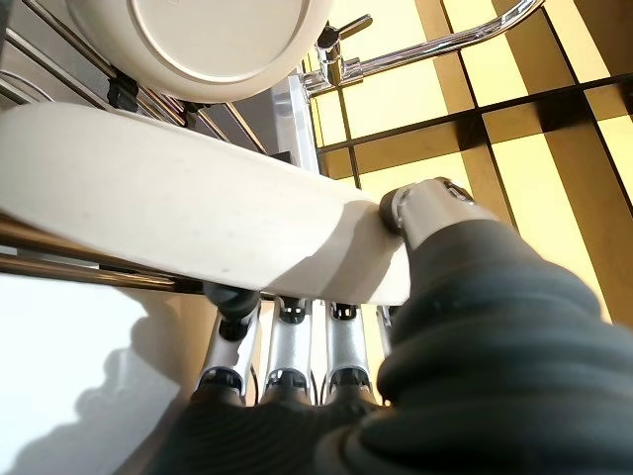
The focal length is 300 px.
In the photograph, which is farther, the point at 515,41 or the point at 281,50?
the point at 515,41

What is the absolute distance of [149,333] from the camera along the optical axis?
4.23 inches

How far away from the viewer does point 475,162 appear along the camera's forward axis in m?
0.55

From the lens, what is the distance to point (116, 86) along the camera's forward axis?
23.9 centimetres

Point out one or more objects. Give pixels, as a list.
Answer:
- plate [199,212]

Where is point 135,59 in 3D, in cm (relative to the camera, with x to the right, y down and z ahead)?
(-13.1, -13.4, 22.5)

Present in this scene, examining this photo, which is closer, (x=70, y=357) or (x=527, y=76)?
(x=70, y=357)

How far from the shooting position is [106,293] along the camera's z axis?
0.10 metres

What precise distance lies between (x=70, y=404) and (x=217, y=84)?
262mm

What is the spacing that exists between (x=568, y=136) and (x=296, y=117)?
47.1 centimetres

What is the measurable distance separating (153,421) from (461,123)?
0.62 meters

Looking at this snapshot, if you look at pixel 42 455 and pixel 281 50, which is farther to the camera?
pixel 281 50

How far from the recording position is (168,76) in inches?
9.60

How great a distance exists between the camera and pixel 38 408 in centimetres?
7.4

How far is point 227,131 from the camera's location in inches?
15.55

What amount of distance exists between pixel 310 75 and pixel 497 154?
362 millimetres

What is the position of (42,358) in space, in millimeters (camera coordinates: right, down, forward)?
(-69, 29, 77)

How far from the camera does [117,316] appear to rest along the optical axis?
9.8 cm
